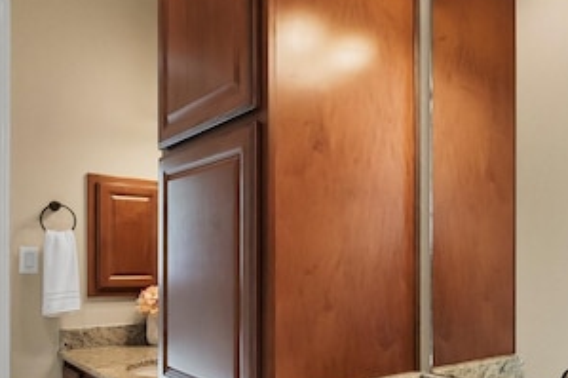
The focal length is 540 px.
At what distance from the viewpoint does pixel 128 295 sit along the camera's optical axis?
267 cm

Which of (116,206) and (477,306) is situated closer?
(477,306)

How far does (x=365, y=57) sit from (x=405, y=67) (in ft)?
0.49

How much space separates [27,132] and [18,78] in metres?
0.22

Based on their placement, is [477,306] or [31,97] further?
[31,97]

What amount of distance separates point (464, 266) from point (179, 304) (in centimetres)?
80

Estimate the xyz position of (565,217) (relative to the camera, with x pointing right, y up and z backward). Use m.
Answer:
(0.64, -0.07, -1.18)

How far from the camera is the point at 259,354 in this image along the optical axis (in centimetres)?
117

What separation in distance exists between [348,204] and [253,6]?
1.63ft

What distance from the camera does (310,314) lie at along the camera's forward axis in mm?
1212

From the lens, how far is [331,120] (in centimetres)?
130

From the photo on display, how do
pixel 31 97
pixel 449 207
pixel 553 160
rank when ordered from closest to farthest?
1. pixel 553 160
2. pixel 449 207
3. pixel 31 97

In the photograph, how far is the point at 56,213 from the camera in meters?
2.50

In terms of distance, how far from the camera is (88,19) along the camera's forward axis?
2.70m

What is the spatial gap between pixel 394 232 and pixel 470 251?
210 mm

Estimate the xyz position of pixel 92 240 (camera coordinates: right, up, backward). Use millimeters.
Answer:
(-890, -254, -2576)

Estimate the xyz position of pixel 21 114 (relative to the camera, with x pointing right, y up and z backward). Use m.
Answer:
(-1.12, 0.30, -2.46)

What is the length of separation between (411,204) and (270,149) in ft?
1.53

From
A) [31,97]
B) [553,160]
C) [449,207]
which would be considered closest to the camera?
[553,160]

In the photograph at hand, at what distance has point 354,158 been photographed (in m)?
1.34

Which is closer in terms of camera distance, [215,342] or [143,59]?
[215,342]

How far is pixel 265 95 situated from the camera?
1.22 meters

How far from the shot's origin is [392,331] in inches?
53.6
